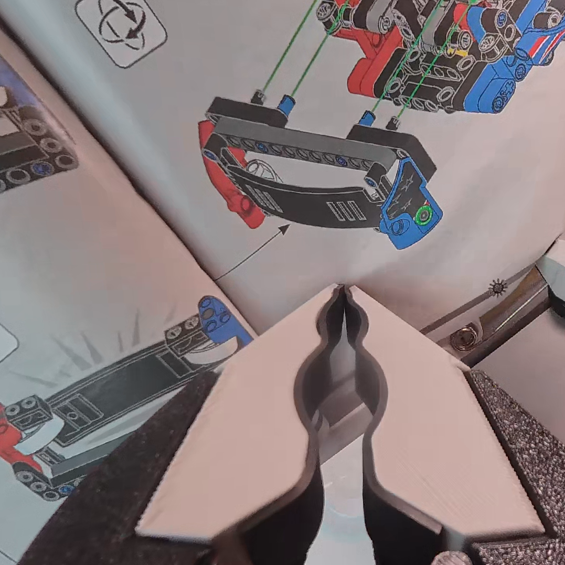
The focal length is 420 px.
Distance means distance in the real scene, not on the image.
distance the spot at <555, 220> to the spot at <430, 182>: 5 cm.
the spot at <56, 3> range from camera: 12 cm.
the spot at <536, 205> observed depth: 14 cm.
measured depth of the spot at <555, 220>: 15 cm.
